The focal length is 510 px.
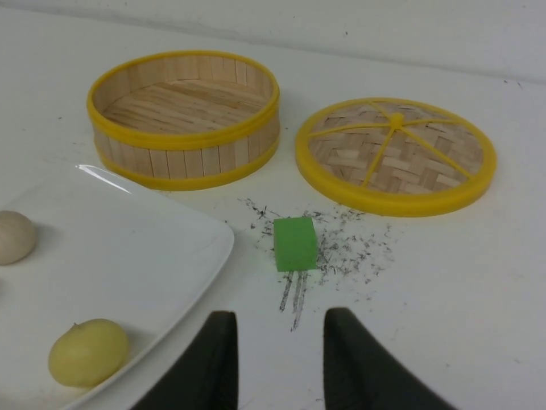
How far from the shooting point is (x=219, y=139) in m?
0.527

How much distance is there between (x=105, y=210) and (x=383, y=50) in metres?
0.512

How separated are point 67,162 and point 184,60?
8.04 inches

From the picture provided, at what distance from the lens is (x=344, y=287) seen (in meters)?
0.447

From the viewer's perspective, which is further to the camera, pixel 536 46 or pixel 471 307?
pixel 536 46

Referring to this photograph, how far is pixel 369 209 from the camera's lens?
52.2 centimetres

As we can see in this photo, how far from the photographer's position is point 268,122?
0.570m

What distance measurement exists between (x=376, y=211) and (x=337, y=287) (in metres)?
0.109

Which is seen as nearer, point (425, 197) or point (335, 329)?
point (335, 329)

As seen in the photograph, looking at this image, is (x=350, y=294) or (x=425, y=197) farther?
(x=425, y=197)

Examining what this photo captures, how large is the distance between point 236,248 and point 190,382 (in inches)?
15.82

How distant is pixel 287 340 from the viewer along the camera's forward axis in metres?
0.402

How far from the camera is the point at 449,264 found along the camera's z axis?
47.0 cm

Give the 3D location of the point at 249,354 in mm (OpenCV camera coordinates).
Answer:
(-18, 114, 392)

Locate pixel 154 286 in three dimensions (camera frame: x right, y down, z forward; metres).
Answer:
(-0.101, 0.070, 0.439)

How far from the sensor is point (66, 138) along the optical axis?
63.3cm

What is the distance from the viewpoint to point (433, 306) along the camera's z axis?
0.432 meters
